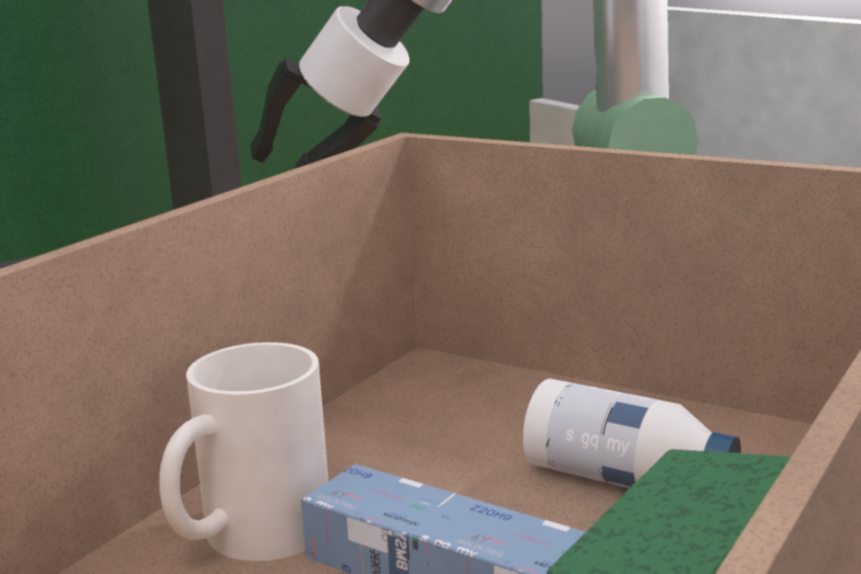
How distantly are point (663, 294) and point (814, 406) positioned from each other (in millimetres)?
120

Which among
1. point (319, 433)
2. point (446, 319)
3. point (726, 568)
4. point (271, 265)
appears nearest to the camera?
point (726, 568)

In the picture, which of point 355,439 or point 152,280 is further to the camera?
point 355,439

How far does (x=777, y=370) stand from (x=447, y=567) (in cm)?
29.4

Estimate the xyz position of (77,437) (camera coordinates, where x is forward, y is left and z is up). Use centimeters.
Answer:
(58.9, 18.7, -8.0)

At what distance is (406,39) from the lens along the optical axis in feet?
16.56

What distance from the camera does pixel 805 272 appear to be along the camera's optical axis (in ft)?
2.26

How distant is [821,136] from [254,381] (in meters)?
0.81

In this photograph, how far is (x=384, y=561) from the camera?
0.56 meters

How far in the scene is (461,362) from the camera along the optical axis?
2.750 feet

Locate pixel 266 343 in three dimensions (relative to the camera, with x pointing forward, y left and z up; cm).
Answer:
(62.6, 9.2, -3.2)

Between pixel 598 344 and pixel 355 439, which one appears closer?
pixel 355 439

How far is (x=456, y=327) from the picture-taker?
33.28 inches

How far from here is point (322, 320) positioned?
761 millimetres

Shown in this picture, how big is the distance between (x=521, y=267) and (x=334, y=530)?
28.8 centimetres

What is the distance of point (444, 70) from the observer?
17.372 ft

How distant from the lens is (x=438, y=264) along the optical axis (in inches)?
32.95
